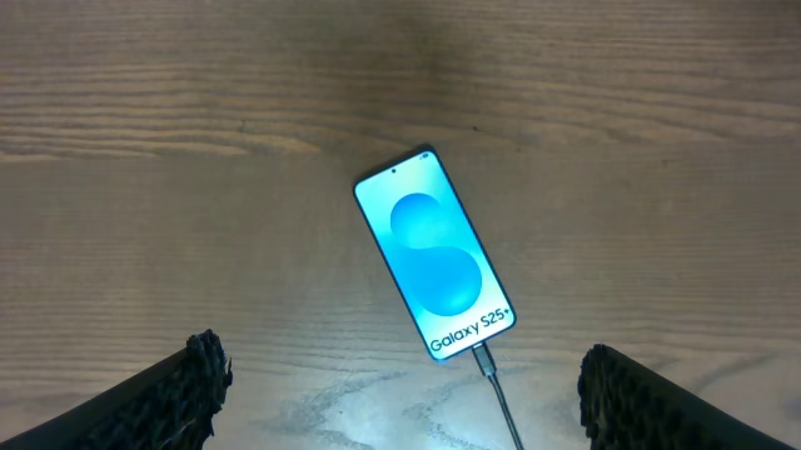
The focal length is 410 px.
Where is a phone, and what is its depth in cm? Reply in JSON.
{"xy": [407, 199], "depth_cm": 32.7}
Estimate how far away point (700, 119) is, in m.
0.345
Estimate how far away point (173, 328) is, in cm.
32.5
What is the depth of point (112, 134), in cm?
33.7
